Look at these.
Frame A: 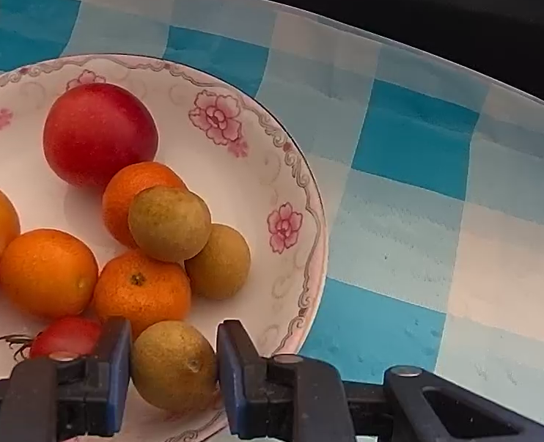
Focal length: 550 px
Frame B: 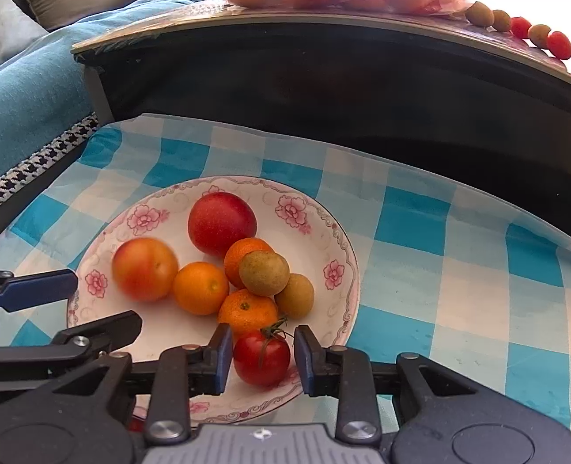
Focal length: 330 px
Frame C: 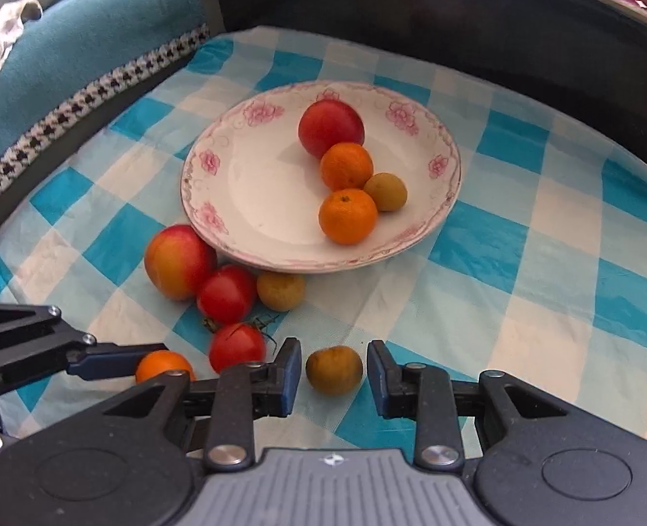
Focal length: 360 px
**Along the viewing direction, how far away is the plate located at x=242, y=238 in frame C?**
~218mm

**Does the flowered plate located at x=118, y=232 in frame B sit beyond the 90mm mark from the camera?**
Yes

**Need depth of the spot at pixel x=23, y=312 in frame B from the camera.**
~203mm

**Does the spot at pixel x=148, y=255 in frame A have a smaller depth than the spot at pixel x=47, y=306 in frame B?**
Yes

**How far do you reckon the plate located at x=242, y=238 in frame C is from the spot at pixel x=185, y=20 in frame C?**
~337mm

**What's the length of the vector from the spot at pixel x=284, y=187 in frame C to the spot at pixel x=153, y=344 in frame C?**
~137mm

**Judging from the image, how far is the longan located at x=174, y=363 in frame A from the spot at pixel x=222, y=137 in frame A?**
~123mm

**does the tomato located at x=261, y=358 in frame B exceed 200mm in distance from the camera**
No

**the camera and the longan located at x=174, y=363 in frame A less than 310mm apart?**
Yes

